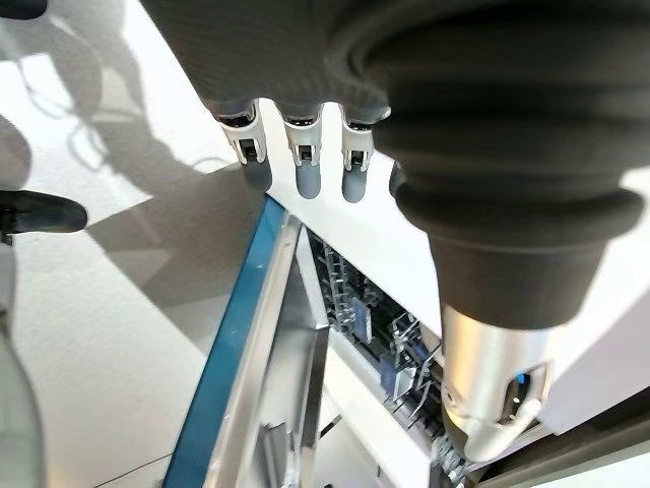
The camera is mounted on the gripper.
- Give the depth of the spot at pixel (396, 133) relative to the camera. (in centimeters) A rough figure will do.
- approx. 6 centimeters
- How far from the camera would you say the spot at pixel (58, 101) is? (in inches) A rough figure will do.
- approx. 20 inches
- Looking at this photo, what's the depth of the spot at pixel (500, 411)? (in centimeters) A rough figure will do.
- approx. 9 centimeters
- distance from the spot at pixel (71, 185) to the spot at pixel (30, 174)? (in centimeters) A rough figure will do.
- approx. 6 centimeters
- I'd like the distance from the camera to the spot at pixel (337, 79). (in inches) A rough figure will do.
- approx. 3 inches
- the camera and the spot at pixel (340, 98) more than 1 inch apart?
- yes
